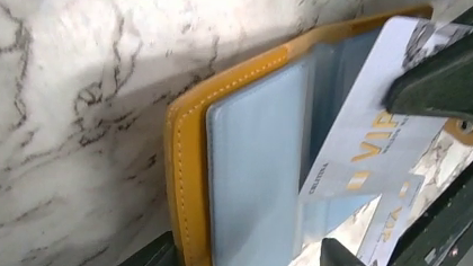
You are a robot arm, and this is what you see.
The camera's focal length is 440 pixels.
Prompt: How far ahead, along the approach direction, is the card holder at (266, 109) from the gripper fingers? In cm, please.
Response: 2.6 cm

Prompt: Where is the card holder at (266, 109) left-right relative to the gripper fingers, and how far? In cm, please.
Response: Right 0.6 cm

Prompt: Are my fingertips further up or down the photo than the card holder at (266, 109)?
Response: Down

